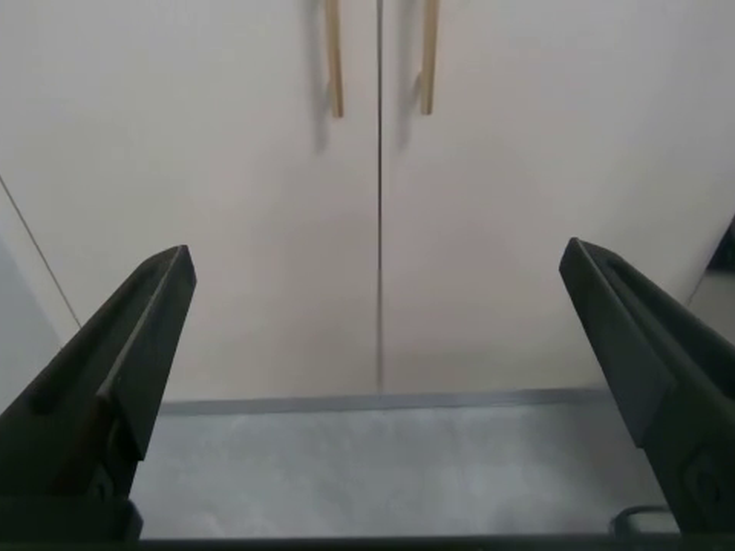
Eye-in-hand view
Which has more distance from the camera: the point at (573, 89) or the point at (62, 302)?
the point at (62, 302)
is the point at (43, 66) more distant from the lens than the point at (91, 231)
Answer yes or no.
no
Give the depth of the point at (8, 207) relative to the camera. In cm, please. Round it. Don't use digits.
fifty-one centimetres
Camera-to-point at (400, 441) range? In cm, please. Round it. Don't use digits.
eighty-five centimetres
